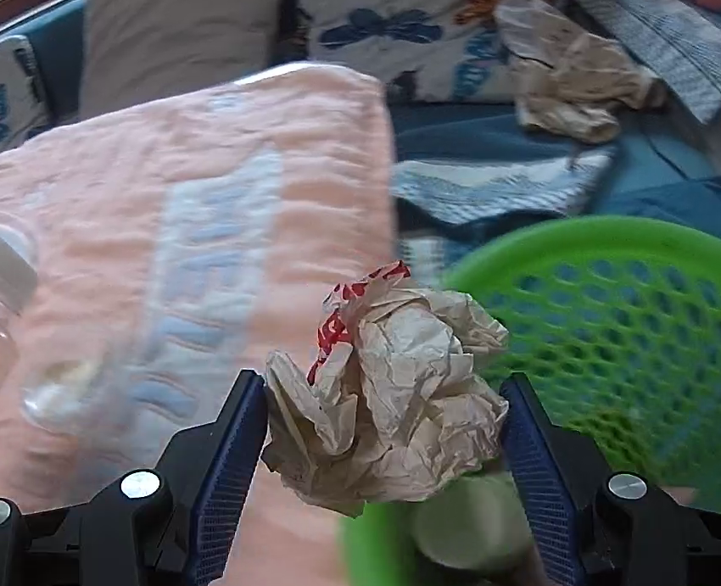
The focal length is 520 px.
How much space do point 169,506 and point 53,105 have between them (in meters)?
1.46

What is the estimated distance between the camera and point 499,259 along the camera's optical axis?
0.844 ft

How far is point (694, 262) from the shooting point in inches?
9.87

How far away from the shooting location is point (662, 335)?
0.29 meters

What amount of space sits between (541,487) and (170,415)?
21.9cm

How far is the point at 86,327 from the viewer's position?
1.025 ft

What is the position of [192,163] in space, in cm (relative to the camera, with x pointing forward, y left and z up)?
(41.6, 14.2, 10.7)

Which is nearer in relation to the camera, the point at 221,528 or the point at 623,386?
the point at 221,528

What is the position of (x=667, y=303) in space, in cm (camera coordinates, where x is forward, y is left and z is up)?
(27.6, -18.4, -0.9)

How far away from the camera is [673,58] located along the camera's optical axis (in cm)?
72.2

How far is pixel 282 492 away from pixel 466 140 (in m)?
0.77

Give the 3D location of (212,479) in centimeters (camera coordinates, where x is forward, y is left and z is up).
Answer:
(8.4, 2.6, -3.2)

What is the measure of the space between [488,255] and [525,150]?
2.070 feet

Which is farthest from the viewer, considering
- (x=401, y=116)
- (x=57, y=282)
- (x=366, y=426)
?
(x=401, y=116)

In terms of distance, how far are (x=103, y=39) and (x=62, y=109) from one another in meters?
0.29

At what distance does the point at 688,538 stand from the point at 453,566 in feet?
0.73

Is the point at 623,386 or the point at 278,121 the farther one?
the point at 278,121

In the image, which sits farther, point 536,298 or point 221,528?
point 536,298

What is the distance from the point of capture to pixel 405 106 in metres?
0.97

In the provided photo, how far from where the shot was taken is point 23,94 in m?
1.10

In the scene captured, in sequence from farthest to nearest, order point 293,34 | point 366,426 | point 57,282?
point 293,34
point 57,282
point 366,426

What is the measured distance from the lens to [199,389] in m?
0.27

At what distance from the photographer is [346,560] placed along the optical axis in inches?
7.11
